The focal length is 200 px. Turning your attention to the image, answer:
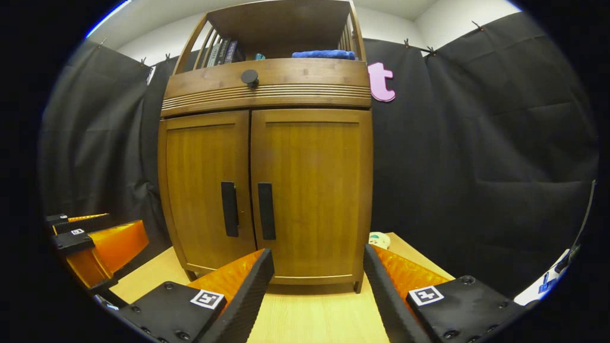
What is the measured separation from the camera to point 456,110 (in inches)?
33.07

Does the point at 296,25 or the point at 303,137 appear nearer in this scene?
the point at 303,137

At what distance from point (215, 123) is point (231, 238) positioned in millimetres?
331

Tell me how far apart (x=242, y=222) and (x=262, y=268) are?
345mm

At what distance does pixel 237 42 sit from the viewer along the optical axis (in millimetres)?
608

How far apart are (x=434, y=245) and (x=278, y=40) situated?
5.425 feet

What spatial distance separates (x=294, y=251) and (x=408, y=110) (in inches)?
44.06

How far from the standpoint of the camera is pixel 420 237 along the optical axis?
1034mm

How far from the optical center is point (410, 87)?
1017mm

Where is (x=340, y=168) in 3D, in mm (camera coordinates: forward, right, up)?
(424, 79, 7)

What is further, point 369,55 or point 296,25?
point 369,55

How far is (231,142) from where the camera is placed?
0.420m

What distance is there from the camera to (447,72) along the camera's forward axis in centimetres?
85.3

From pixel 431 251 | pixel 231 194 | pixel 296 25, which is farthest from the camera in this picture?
pixel 431 251

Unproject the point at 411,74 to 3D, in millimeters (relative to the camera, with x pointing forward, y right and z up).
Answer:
(1013, 739, 774)

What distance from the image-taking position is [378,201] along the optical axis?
1.078 meters

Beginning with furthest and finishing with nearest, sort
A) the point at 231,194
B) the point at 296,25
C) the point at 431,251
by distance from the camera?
the point at 431,251 → the point at 296,25 → the point at 231,194

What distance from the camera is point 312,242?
1.475 feet

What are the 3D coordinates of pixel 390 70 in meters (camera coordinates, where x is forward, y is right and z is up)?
(1.022, 0.569, 0.775)

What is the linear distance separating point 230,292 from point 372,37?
64.91 inches

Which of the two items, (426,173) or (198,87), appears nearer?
(198,87)

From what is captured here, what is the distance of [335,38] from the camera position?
0.728 meters

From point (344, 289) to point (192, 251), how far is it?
511 mm
